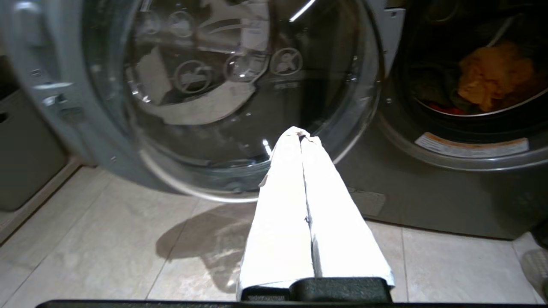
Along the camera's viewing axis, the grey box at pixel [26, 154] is 84 cm out.
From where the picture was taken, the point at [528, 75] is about 77 cm away.
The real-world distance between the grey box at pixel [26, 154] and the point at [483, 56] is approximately 135 cm.
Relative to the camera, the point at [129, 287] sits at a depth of 72 cm.
